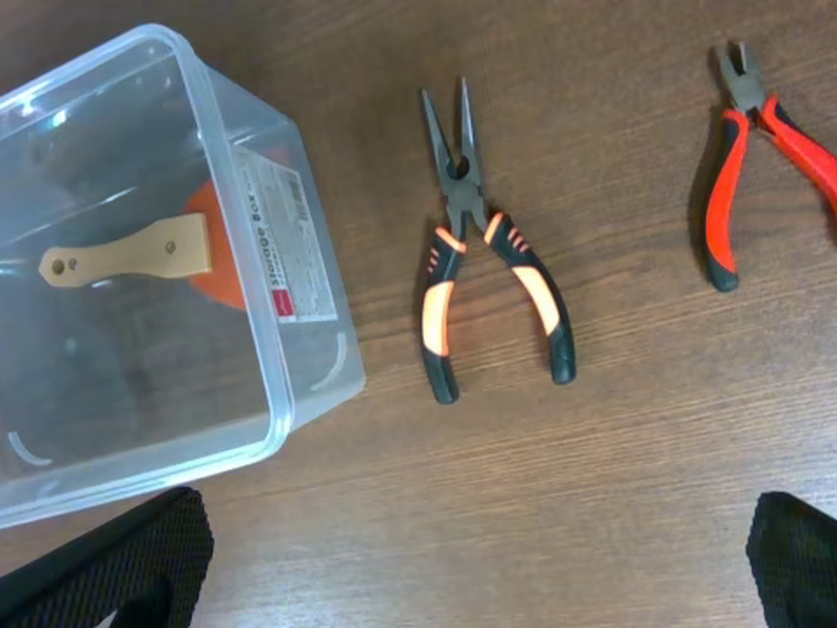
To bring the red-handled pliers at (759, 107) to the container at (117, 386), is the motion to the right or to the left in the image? Left
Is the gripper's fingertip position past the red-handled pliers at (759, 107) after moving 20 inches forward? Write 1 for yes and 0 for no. 1
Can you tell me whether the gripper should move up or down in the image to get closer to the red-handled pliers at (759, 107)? Up
